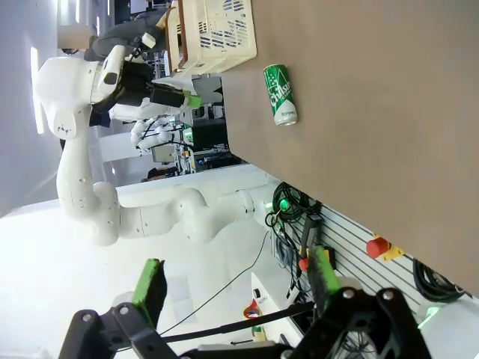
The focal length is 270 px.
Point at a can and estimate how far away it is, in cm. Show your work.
Position in the image: (281, 93)
Opposite edges: (269, 97), (292, 92)
Size in the image = sqrt((292 - 269)^2 + (97 - 92)^2) = 24 px
Real size: about 5.1 cm
Depth = focal length * real size / size in the image = 270 * 5.1 / 24 = 57.4 cm
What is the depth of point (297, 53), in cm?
51.3
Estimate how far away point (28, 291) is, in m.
1.620
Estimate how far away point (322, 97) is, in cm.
47.5
